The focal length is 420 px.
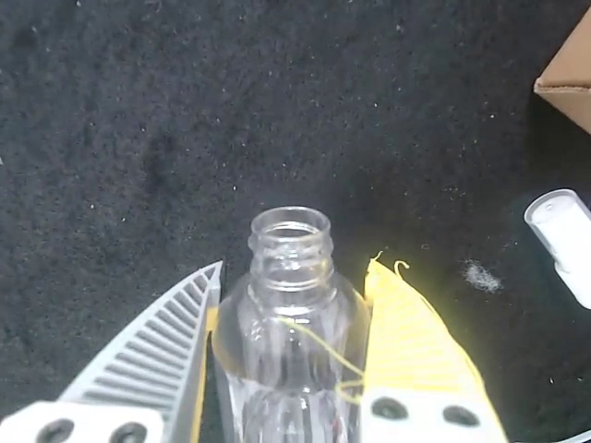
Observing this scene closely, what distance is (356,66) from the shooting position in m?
0.137

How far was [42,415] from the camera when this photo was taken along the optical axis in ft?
0.231

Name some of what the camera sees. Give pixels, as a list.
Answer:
- clear bottle (290, 313)

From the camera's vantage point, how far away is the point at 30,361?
16.4 cm

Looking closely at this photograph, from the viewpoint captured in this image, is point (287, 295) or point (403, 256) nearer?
point (287, 295)

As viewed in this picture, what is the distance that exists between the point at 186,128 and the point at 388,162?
0.070 meters

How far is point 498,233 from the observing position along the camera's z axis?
0.154 meters

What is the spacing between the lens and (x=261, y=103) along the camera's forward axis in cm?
14.0

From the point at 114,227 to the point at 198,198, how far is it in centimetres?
3.2

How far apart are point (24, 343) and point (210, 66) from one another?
0.415 ft

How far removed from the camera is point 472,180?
14.8 centimetres

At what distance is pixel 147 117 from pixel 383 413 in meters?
0.113

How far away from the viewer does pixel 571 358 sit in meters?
0.170

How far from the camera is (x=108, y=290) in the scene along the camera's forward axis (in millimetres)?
157

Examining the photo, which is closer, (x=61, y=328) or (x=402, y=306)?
(x=402, y=306)

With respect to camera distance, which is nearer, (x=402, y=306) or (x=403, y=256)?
(x=402, y=306)

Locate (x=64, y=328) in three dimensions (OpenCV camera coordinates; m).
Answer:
(-0.084, 0.043, 0.161)

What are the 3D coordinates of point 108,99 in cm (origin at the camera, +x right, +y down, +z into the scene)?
(-5.8, -3.8, 13.9)
